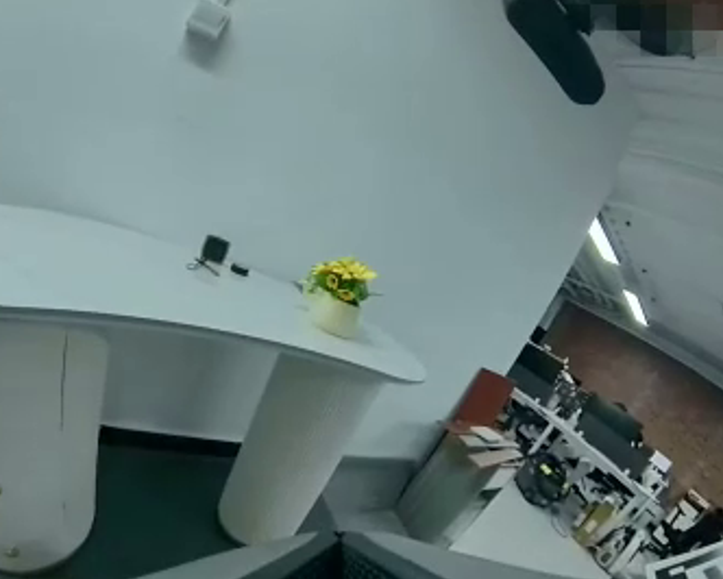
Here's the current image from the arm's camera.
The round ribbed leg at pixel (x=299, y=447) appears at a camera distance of 726 millimetres.
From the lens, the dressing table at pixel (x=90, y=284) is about 396 millimetres away.
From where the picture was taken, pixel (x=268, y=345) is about 522 millimetres away.
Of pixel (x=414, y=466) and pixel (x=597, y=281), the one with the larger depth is pixel (x=597, y=281).
